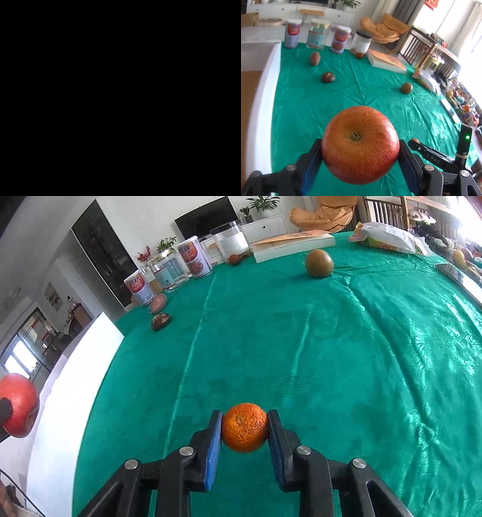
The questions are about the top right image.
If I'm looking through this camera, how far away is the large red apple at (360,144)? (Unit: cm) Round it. About 9 cm.
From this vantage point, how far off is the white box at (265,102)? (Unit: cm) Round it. 19 cm.
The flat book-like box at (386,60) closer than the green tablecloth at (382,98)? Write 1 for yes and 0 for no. 0
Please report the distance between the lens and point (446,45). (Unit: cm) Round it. The depth is 244 cm.
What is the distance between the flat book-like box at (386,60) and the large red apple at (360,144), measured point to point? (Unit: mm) About 620 mm, straight-line.
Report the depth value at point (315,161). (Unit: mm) Somewhere near 84 mm.
